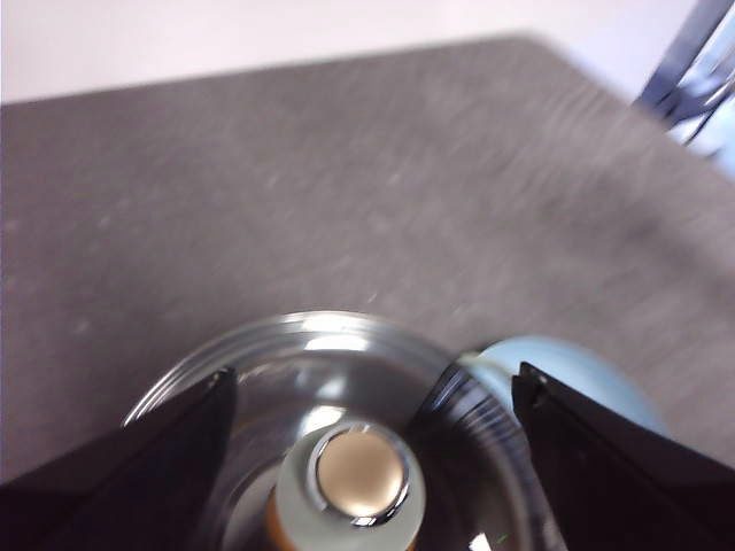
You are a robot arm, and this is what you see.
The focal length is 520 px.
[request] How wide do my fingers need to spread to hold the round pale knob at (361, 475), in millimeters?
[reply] roughly 40mm
